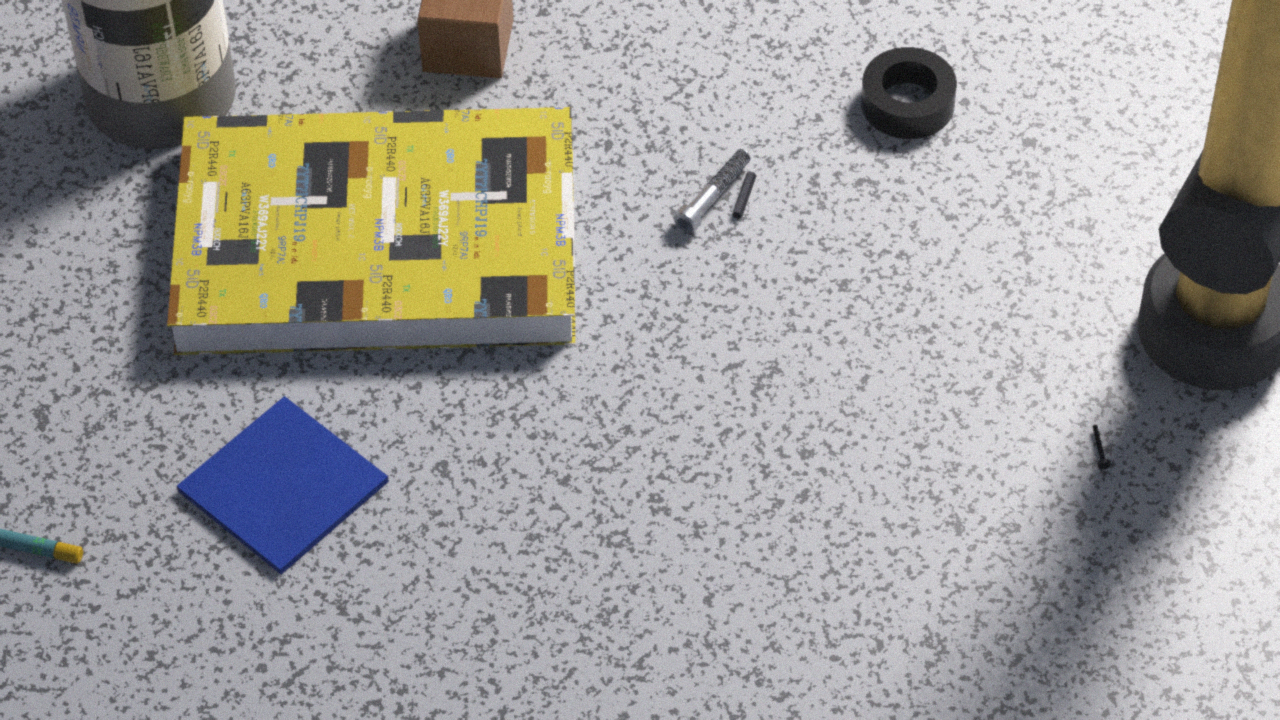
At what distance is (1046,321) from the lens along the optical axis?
175.6 centimetres

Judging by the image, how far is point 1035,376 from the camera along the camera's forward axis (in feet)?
5.686

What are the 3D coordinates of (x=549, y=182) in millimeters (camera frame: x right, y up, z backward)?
(-50, 99, -1785)

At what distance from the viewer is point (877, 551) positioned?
1.666m

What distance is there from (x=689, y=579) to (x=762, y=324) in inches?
6.75

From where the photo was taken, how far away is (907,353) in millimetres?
1744

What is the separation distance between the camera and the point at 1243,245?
1.631 meters

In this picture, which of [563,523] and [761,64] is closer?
[563,523]

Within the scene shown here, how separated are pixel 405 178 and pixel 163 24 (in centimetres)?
15.8

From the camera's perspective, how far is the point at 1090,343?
1746 mm

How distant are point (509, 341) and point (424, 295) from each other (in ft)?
0.175

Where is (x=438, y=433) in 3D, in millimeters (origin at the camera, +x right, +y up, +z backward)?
(-108, -39, -1715)

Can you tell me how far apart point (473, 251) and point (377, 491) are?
0.497ft

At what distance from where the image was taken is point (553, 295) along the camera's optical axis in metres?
1.737

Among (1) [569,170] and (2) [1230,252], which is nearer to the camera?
(2) [1230,252]

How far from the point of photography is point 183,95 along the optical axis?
1811mm

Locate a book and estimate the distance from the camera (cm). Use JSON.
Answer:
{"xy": [374, 231], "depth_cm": 176.5}
